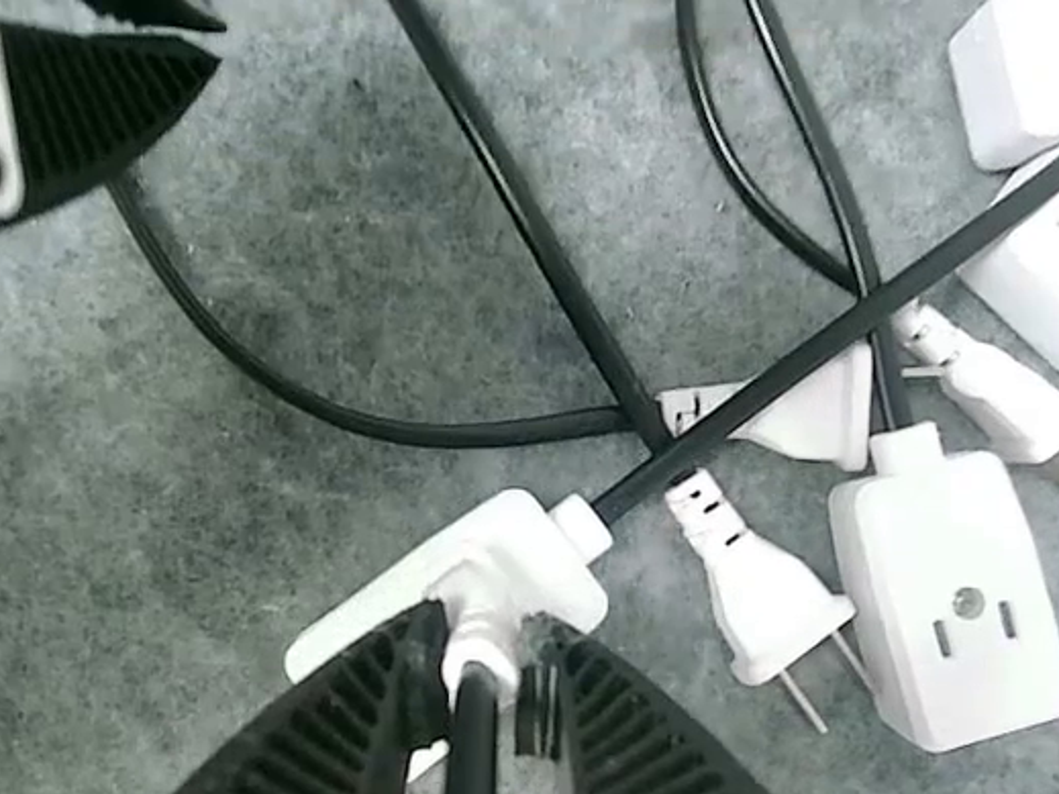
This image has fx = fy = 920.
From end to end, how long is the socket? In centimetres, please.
Roughly 5.7 centimetres.
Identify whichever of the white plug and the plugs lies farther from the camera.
The plugs, I'd say.
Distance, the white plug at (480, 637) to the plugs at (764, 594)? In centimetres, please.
That's roughly 6.8 centimetres.
